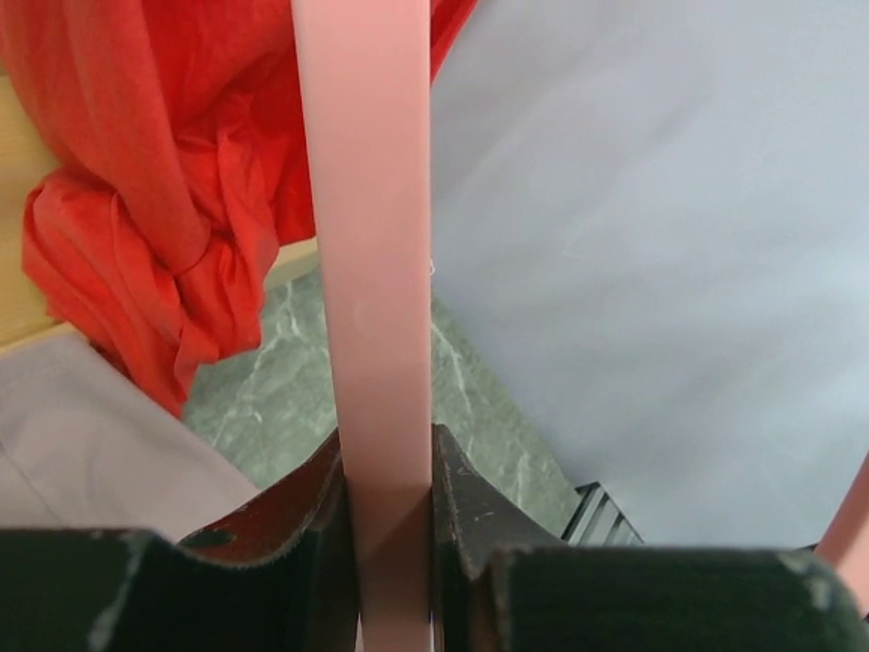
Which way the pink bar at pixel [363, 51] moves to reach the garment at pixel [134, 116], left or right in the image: left.
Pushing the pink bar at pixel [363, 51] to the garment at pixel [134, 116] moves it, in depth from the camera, farther
